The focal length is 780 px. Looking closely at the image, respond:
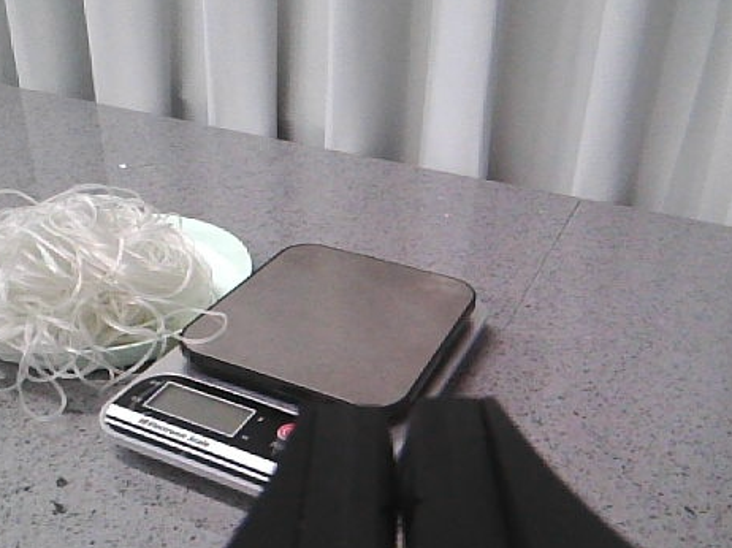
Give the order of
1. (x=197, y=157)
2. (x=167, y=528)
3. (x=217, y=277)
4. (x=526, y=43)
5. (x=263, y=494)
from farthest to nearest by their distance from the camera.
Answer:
(x=197, y=157) → (x=526, y=43) → (x=217, y=277) → (x=167, y=528) → (x=263, y=494)

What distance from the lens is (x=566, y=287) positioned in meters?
0.57

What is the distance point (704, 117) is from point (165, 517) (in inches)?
21.63

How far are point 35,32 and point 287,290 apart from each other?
0.63 m

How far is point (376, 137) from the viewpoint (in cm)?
80.4

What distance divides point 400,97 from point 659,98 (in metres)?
0.25

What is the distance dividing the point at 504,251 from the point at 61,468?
0.36m

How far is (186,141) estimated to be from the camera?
2.649 feet

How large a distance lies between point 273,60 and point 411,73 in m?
0.15

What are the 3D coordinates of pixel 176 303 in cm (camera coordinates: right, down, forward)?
(-11.3, 1.7, 47.0)

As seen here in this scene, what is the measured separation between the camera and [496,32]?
2.246 feet

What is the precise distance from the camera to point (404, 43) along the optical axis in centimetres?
76.6

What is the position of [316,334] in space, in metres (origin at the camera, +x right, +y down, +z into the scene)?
(-0.028, 0.034, 0.438)

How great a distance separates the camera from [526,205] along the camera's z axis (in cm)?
69.3

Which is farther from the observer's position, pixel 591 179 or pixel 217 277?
pixel 591 179

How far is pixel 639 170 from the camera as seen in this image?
707 mm

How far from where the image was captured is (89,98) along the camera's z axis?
37.73 inches

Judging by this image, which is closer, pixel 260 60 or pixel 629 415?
pixel 629 415

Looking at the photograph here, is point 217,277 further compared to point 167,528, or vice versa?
point 217,277

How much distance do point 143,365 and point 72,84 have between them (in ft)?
1.98

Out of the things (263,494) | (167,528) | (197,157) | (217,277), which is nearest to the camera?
(263,494)

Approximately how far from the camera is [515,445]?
0.10 m

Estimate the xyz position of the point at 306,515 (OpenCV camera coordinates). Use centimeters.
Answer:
(-0.6, 2.5, 8.4)
